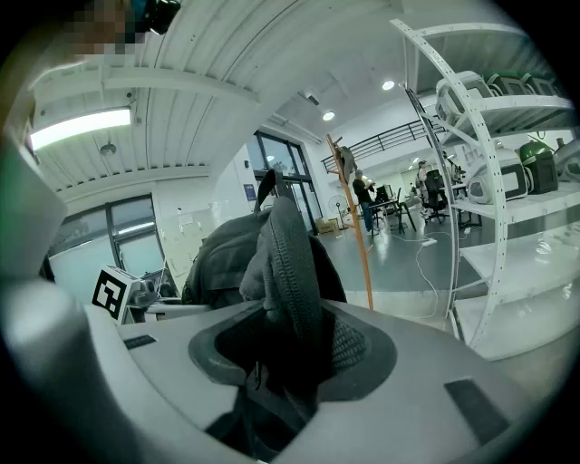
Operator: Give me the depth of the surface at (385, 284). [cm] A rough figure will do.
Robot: Looks like 127 cm.
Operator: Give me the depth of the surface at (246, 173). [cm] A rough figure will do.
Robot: Looks like 335 cm.
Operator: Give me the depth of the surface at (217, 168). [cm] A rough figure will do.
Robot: Looks like 249 cm.
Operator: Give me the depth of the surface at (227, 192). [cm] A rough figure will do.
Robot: Looks like 293 cm.
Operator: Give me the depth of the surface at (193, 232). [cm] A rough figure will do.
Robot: Looks like 193 cm.
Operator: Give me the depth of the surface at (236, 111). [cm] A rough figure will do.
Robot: Looks like 139 cm.
